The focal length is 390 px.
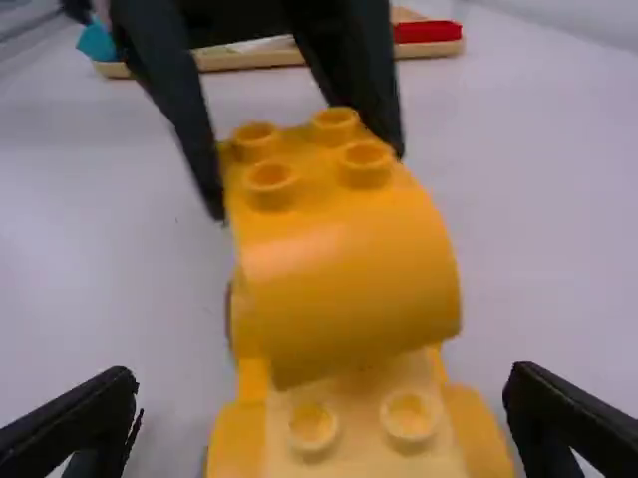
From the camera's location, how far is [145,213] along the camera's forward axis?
7.58 inches

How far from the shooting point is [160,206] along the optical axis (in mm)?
197

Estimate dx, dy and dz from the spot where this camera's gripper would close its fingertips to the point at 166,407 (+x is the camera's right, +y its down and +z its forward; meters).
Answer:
(-0.045, 0.013, 0.018)

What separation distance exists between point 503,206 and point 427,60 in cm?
27.3

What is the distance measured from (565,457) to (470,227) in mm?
110

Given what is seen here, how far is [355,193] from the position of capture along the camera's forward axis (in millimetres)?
66

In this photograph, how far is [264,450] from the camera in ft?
0.232

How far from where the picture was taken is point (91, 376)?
0.121 metres

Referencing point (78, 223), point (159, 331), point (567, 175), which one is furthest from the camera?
point (567, 175)

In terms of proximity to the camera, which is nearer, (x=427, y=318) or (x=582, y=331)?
(x=427, y=318)

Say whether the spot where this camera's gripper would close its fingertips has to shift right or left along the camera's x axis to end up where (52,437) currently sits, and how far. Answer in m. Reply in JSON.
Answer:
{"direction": "left", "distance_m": 0.048}

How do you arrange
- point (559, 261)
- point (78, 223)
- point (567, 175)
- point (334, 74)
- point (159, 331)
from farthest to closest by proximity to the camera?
point (567, 175) > point (78, 223) > point (559, 261) > point (159, 331) > point (334, 74)

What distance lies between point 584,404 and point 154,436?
103 millimetres

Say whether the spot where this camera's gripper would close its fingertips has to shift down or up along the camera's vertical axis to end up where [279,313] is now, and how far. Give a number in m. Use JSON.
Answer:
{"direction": "up", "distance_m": 0.025}

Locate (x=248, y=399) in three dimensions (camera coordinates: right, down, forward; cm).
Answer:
(-1.6, 3.4, 8.5)

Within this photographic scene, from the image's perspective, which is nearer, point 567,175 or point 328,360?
point 328,360

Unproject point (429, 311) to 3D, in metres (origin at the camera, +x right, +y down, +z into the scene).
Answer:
(0.018, 0.011, 0.063)

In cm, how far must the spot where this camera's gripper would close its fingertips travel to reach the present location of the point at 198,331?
5.8

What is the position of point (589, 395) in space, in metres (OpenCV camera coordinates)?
(0.051, 0.029, 0.073)

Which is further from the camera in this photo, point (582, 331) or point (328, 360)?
point (582, 331)

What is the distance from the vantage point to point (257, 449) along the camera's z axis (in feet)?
0.233

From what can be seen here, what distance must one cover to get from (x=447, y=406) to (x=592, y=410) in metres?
0.024

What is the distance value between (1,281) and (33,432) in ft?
0.405

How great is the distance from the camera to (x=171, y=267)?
0.526 feet

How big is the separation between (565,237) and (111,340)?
0.605 feet

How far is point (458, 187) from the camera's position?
0.202 metres

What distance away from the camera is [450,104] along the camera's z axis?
0.298 meters
